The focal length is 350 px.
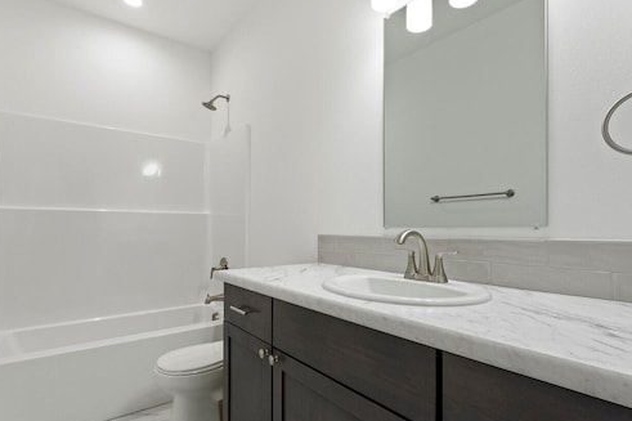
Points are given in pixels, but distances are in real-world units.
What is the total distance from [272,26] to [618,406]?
7.76ft

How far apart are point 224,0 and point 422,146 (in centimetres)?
188

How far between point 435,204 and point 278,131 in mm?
1158

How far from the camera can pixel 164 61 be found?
2.86m

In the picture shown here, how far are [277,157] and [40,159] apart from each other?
1.65 metres

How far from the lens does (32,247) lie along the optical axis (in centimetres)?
226

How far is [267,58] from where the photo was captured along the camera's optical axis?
226cm

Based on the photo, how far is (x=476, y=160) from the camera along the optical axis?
1.15m

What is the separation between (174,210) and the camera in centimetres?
288

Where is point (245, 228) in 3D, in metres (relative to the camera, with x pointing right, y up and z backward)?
(-0.50, -0.13, -2.42)

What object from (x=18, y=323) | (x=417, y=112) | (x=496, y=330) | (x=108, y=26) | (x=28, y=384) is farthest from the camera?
(x=108, y=26)

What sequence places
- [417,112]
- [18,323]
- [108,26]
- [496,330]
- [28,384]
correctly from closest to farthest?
[496,330] → [417,112] → [28,384] → [18,323] → [108,26]

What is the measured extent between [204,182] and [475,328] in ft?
9.18

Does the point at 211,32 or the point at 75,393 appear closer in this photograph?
the point at 75,393

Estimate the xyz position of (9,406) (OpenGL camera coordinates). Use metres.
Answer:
(-1.49, -0.95, -1.64)

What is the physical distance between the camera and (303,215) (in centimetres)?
189

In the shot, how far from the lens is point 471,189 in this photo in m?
1.16

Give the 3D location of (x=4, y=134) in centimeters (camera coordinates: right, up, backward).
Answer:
(-200, 49, -222)

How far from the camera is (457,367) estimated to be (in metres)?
0.58

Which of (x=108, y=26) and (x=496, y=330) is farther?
(x=108, y=26)

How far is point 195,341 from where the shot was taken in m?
2.24

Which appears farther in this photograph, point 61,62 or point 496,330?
point 61,62

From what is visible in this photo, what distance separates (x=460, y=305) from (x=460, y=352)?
24cm
